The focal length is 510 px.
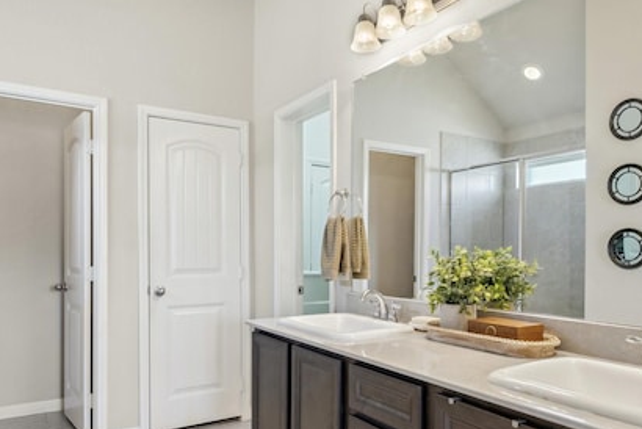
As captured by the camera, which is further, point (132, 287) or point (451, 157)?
point (132, 287)

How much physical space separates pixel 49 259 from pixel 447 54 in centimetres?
330

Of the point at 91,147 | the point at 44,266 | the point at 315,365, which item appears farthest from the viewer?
the point at 44,266

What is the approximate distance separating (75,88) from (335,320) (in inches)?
84.8

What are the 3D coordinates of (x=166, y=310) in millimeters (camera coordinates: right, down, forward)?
(-1023, 646, 3374)

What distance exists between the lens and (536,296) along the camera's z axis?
5.84 ft

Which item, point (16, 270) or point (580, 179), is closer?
point (580, 179)

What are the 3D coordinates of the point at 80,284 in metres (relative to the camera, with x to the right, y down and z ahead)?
(-1.57, 0.46, 3.34)

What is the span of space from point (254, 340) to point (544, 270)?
129 cm

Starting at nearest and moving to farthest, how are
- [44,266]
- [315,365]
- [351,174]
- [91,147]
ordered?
1. [315,365]
2. [351,174]
3. [91,147]
4. [44,266]

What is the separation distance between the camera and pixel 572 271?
167cm

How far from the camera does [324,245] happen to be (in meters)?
2.74

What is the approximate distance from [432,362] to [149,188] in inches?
96.2

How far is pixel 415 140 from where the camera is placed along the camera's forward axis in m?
2.34

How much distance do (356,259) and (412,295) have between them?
37cm

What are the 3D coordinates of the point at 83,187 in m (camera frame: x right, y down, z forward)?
(-1.50, -0.17, 3.28)

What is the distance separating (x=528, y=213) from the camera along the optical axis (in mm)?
1842

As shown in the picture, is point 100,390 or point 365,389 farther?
point 100,390

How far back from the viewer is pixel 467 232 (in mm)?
2083

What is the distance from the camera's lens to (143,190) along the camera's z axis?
3.35 metres

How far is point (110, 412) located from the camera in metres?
3.15

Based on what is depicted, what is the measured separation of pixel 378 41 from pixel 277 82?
3.79ft

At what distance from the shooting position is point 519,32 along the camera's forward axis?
1.89 meters
